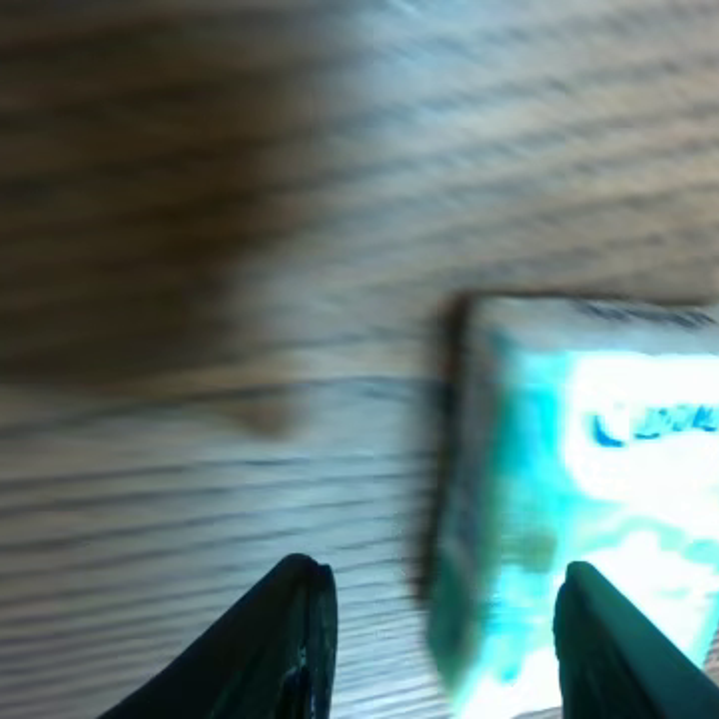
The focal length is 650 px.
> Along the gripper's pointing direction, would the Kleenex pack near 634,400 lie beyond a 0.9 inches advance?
No
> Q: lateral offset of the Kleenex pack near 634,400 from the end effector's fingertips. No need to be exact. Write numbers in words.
Right: one inch
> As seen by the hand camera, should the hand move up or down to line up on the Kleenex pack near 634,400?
Up
